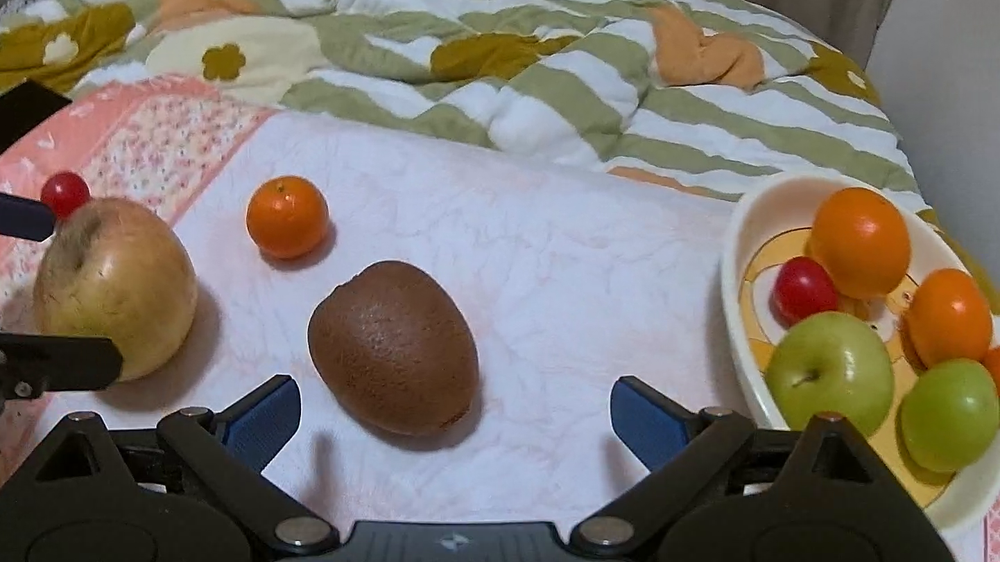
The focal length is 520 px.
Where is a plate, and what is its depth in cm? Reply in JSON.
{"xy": [770, 224], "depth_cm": 22.5}
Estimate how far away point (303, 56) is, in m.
0.66
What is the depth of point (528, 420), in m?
0.18
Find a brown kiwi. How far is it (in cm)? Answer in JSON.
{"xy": [393, 346], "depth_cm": 16.2}
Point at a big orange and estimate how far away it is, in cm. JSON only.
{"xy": [859, 240], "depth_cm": 18.6}
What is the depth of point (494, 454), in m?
0.17
